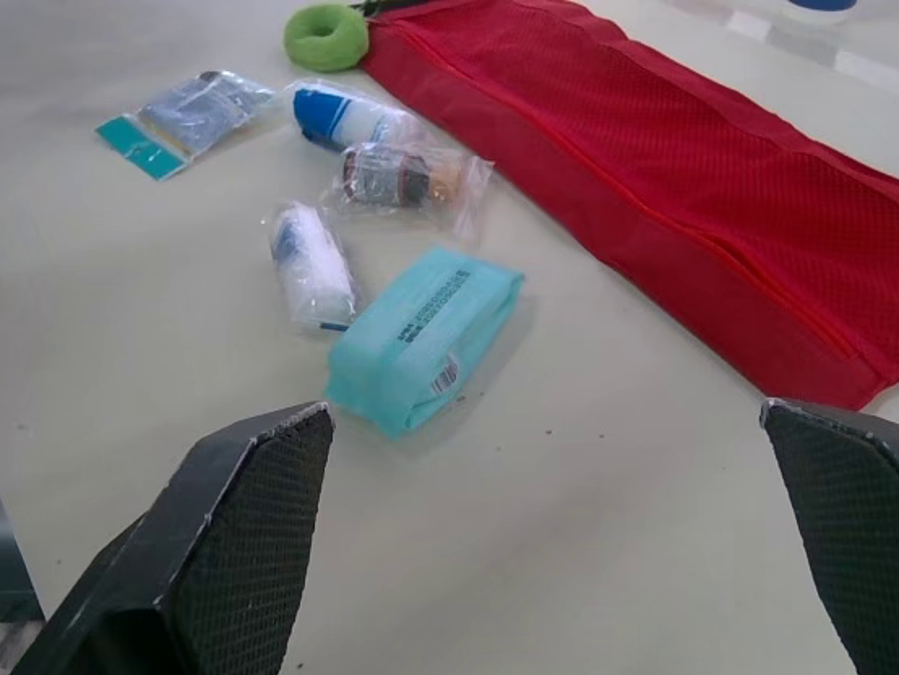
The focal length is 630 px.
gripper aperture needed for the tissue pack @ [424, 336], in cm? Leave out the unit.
5.0
